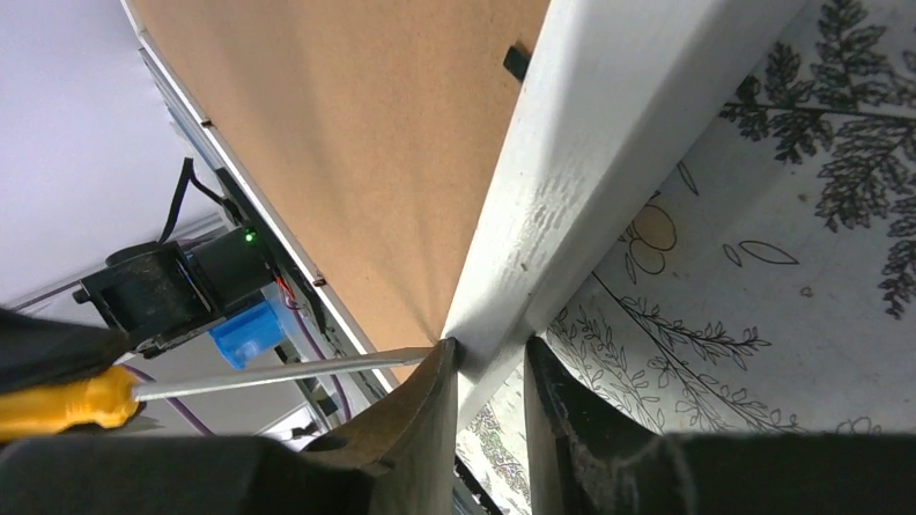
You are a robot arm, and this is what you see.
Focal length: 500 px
Does the screwdriver at pixel [42, 410] lie on the left-hand or right-hand side of the gripper? Answer: left
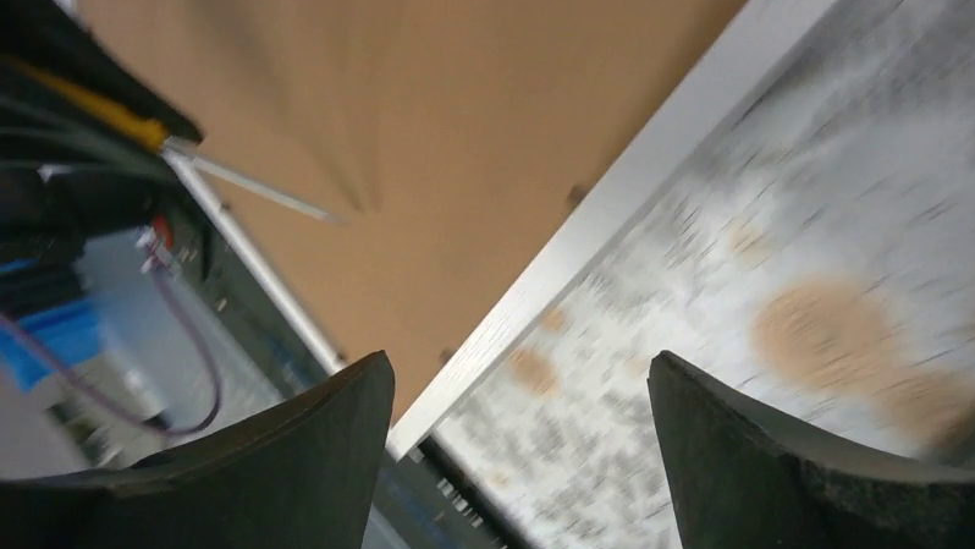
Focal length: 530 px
Does the yellow handle at pixel [142, 128] lie on the left-hand or right-hand side of the gripper? Answer: left
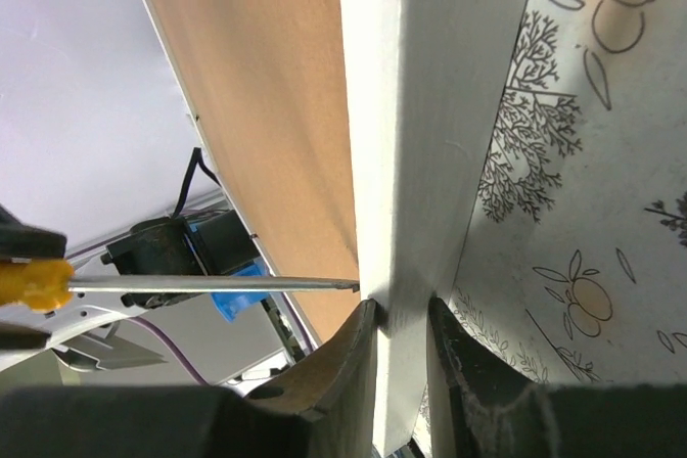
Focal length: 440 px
Does the screwdriver at pixel [38, 283] lie on the left-hand or right-hand side of the gripper? Answer: left
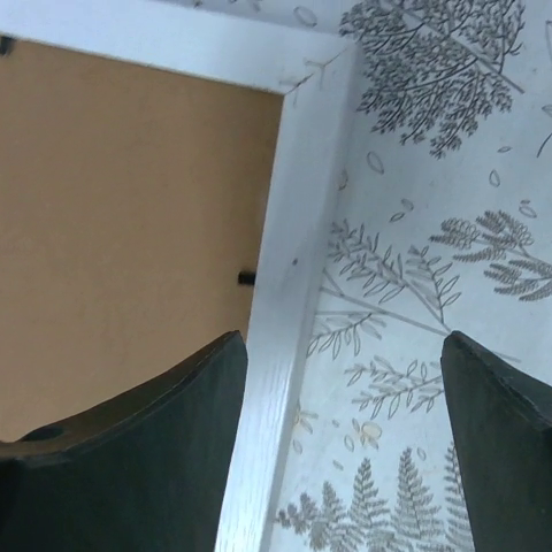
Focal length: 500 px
Does the small black clip at pixel [6, 43] lie on the left-hand or right-hand side of the gripper? Answer: left
